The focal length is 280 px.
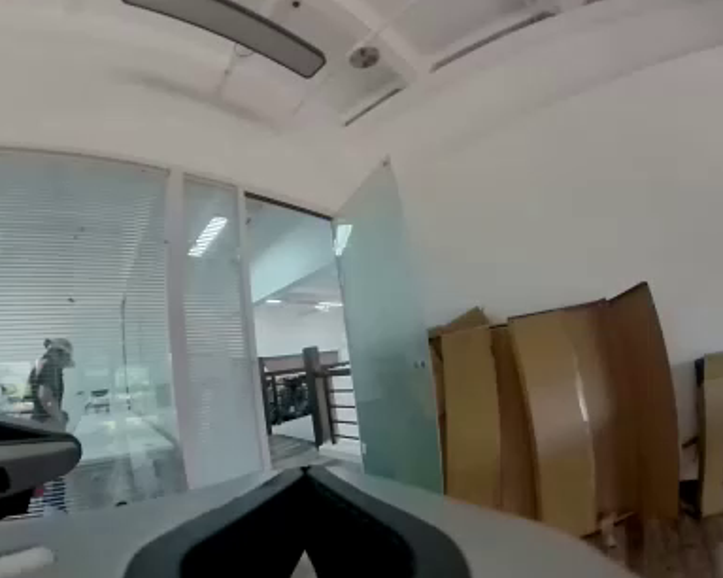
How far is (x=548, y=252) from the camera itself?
1.529 meters

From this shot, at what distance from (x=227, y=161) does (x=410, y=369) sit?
169.6cm

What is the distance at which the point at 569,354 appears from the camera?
49.88 inches

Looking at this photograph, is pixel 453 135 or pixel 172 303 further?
pixel 453 135

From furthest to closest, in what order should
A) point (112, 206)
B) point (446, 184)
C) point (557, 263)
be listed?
point (446, 184) → point (557, 263) → point (112, 206)

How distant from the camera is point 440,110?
2.143 metres

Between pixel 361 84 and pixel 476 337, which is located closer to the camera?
pixel 476 337

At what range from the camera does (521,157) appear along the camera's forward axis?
1679mm

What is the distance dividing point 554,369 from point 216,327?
170.7cm

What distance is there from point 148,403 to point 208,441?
35.5cm

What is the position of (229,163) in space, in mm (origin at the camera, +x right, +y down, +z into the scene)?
(-818, -833, 1662)

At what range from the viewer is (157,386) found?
102.7 centimetres

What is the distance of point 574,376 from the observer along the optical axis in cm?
121.9

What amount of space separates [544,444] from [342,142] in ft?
9.462

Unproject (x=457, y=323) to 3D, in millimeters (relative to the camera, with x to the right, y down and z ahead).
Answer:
(599, 206, 1751)

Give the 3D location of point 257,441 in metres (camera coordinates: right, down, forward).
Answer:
(-0.547, 0.821, 1.331)

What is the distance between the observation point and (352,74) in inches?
92.50

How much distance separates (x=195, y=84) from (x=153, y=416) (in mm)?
2069

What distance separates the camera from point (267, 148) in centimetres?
195.4

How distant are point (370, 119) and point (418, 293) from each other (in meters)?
2.019

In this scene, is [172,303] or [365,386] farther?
[365,386]

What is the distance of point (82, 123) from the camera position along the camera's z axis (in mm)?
979

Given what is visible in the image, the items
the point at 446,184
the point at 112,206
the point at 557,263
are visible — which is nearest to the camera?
the point at 112,206
